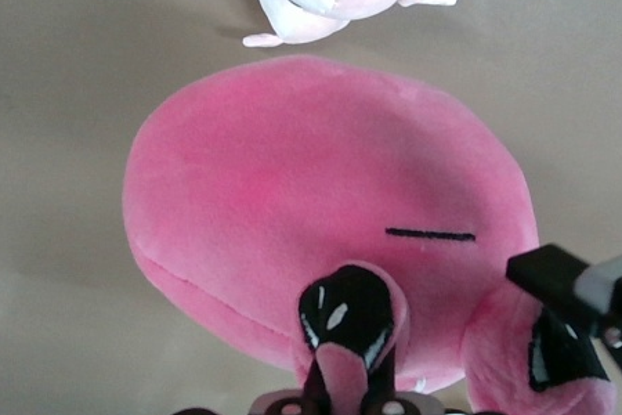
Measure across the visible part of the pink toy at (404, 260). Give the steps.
Actual size ~ 12.5 cm
Edges: (222, 338), (531, 207)
Apparent size = sqrt((531 - 222)**2 + (338 - 207)**2) = 336 px
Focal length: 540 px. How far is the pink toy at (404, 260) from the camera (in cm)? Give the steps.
Distance from the camera = focal length * actual size / apparent size = 540 * 12.5 / 336 = 20.1 cm
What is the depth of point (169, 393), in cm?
62.7
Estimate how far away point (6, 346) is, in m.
0.546
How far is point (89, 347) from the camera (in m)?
0.572
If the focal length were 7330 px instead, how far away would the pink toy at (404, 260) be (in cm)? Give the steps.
Distance from the camera = focal length * actual size / apparent size = 7330 * 12.5 / 336 = 272.7 cm
